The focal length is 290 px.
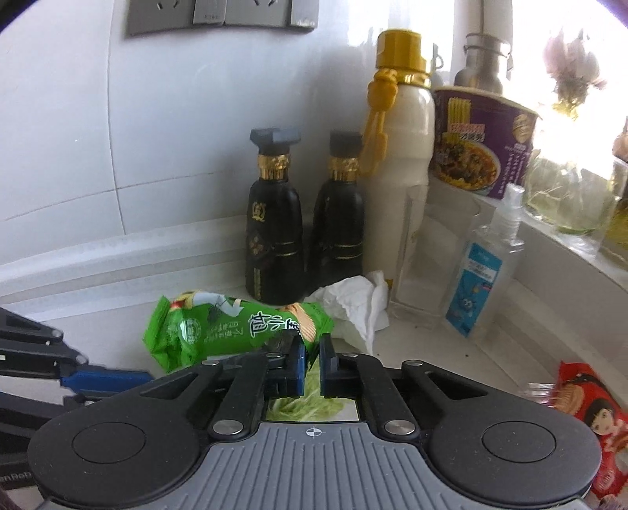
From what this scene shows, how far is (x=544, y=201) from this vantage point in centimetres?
20.8

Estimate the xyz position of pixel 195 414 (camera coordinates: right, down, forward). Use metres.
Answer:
(-0.030, 0.035, 0.061)

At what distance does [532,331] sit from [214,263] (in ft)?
0.993

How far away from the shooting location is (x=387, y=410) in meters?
0.061

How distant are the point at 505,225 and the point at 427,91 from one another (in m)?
0.131

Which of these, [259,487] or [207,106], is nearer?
[259,487]

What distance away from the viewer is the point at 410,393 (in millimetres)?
75

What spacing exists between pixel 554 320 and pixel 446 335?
0.099 metres

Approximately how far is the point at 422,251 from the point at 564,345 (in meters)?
0.157

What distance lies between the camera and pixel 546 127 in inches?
7.50

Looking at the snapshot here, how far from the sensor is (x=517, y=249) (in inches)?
7.32

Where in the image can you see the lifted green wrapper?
[235,325]

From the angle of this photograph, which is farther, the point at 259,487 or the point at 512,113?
the point at 512,113

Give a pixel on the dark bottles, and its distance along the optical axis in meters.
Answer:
(274,219), 0.229 meters

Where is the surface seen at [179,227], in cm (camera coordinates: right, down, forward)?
(-13.5, -4.4, 26.1)

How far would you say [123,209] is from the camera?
228 millimetres

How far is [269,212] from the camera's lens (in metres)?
0.227

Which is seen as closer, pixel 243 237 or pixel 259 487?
pixel 259 487

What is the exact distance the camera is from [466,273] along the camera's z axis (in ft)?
0.719
